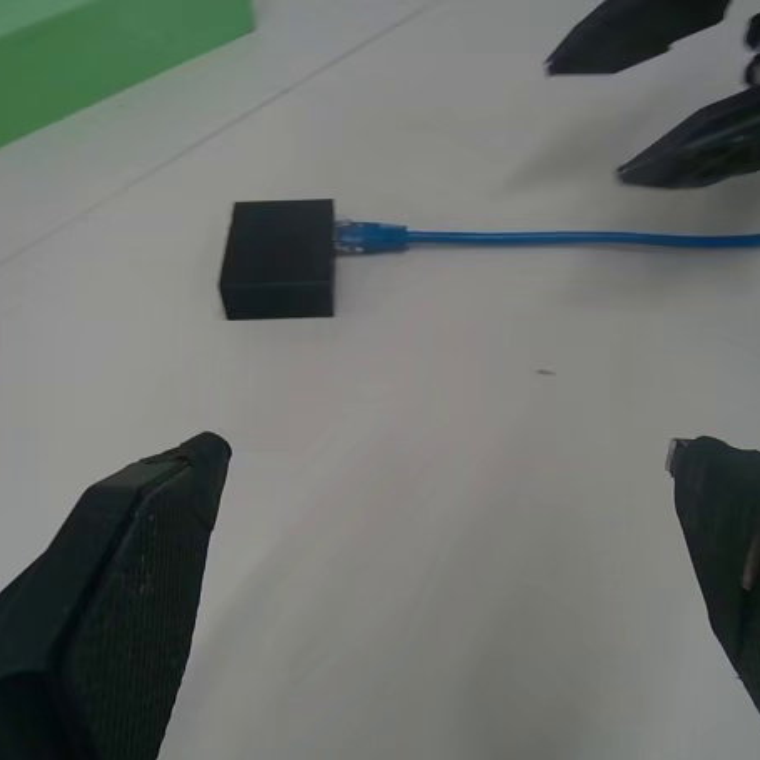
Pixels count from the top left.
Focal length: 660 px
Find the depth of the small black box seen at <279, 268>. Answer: 25.5 cm
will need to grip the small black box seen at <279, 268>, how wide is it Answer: 4.4 cm
